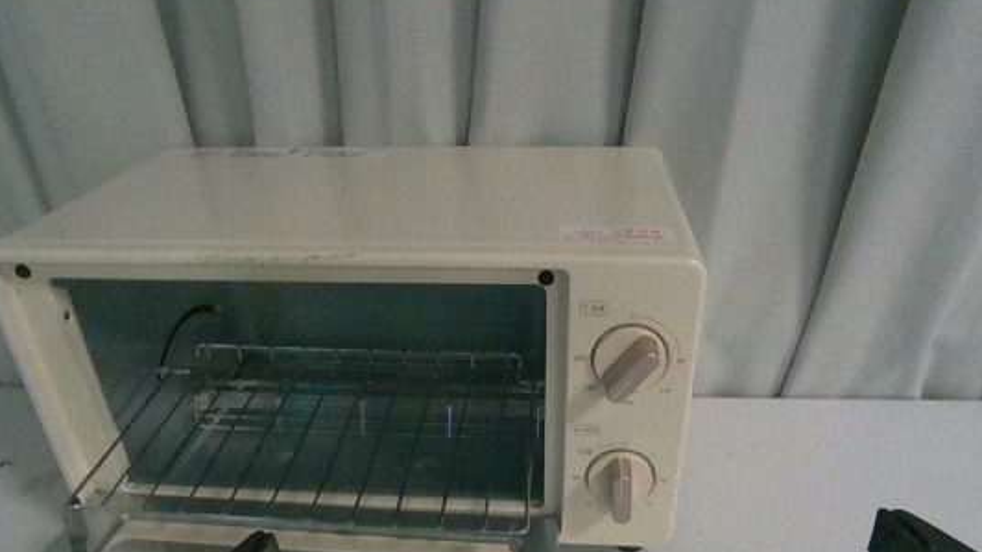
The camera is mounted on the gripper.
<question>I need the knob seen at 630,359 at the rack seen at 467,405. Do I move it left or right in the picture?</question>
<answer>left</answer>
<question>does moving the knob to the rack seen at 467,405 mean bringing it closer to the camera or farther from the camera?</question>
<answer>farther</answer>
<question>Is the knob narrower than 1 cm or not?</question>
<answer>no</answer>
